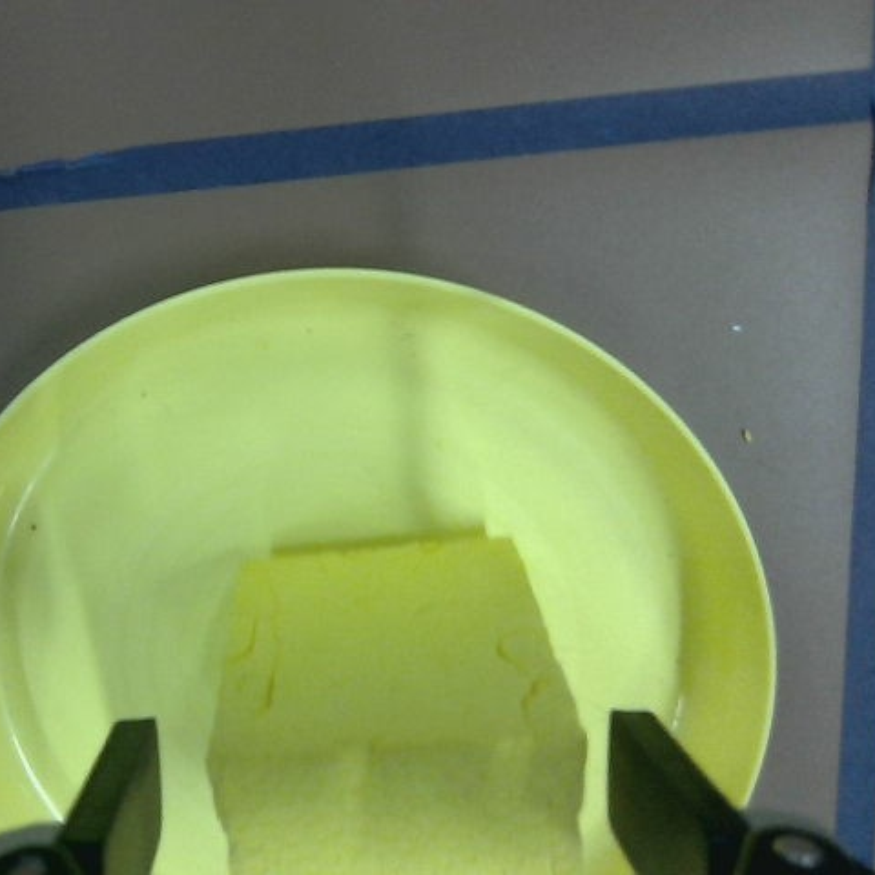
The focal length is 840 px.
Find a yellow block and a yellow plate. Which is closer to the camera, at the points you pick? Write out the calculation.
Yellow block: at (378, 620), depth: about 16.7 cm
Yellow plate: at (75, 547), depth: about 19.3 cm
Comparison: 16.7 < 19.3
Answer: yellow block
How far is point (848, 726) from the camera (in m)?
0.20
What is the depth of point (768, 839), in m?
0.11
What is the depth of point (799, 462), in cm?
18.9
